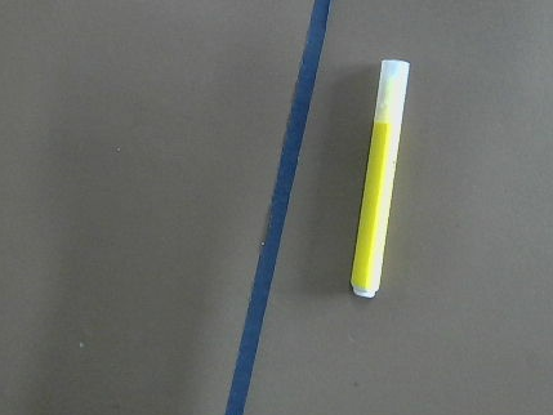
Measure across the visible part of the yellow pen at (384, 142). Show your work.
Real size ~ 13.1 cm
Edges: (363, 295), (396, 60)
Size in the image = sqrt((396 - 363)**2 + (295 - 60)**2) = 237 px
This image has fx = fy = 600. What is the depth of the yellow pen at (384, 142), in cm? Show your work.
Distance from the camera = focal length * real size / size in the image = 600 * 13.1 / 237 = 33.2 cm
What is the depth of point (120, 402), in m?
0.340
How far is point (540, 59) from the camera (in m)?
0.342
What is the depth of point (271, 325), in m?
0.341
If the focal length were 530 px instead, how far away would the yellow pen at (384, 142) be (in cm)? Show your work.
Distance from the camera = focal length * real size / size in the image = 530 * 13.1 / 237 = 29.3 cm
